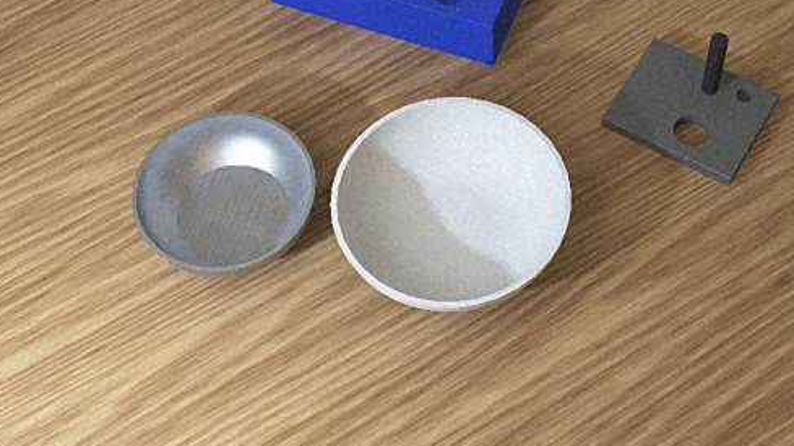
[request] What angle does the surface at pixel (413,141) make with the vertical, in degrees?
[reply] 36
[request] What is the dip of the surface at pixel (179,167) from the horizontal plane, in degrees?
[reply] 49
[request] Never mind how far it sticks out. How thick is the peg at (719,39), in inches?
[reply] 0.4
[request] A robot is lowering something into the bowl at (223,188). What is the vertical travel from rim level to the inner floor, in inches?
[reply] 1.0
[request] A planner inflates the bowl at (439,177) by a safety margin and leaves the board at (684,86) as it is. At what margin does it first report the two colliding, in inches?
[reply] 2.0
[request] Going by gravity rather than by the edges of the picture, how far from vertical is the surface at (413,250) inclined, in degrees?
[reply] 89
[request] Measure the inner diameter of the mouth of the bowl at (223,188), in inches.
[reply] 3.6
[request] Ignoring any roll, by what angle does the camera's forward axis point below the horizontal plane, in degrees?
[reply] 61
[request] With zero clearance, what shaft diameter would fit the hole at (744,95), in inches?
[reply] 0.4
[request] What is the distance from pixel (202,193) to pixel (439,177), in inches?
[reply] 5.1
